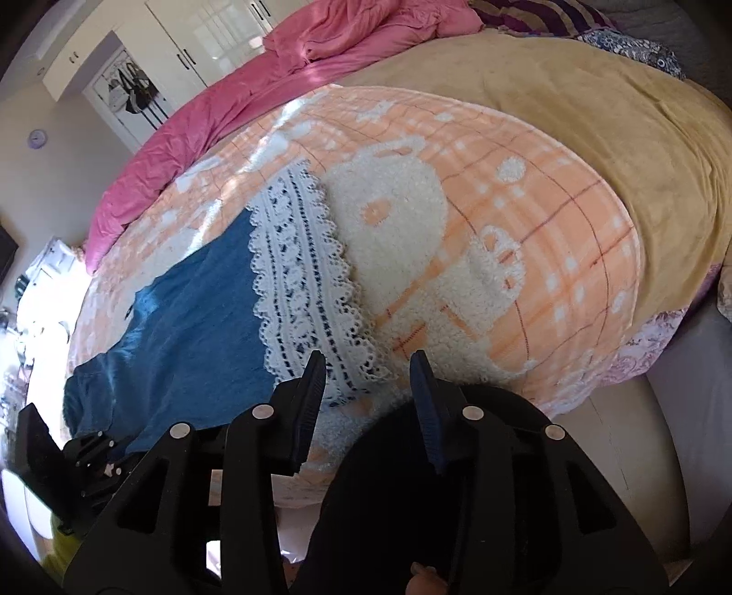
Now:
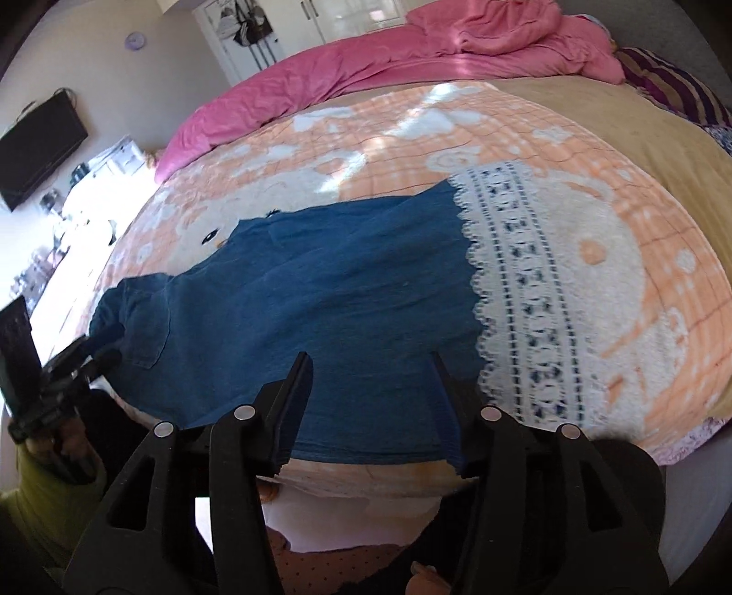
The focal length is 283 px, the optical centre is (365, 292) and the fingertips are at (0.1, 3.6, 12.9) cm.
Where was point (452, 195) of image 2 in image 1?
[248, 219]
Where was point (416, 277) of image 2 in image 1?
[228, 297]
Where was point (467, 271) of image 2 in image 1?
[252, 279]
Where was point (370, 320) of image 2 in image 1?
[205, 340]
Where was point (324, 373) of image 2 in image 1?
[188, 388]
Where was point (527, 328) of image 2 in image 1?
[290, 310]
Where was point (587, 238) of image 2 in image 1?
[373, 201]
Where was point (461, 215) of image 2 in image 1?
[252, 234]
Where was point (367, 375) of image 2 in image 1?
[208, 382]
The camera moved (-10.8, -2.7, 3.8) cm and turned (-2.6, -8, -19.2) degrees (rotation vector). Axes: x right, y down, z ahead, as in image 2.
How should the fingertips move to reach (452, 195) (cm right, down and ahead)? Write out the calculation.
Match in image 1: (248, 219)
Lens distortion: too large to triangulate
Depth by eye ≈ 19.4 cm
Right of the camera ≈ 6.4 cm
Down from the camera ≈ -7.1 cm
Offset = (right, down, depth) - fingertips = (6.4, -7.1, 19.4) - (0.1, 3.6, 12.9) = (6.3, -10.7, 6.5) cm
Between the fingers? no
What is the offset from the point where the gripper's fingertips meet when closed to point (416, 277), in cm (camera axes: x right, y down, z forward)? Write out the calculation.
Match in image 1: (228, 297)
Lens distortion: too large to triangulate
Depth by eye ≈ 18.4 cm
Right of the camera = (x - centre x) · depth / focal length = (416 - 365) · 18.4 / 283 = 3.3 cm
Down from the camera = (y - centre y) · depth / focal length = (277 - 292) · 18.4 / 283 = -1.0 cm
Offset = (right, down, depth) - fingertips = (3.3, -1.0, 18.4) - (0.1, 3.6, 12.9) = (3.2, -4.6, 5.5) cm
Between the fingers? no
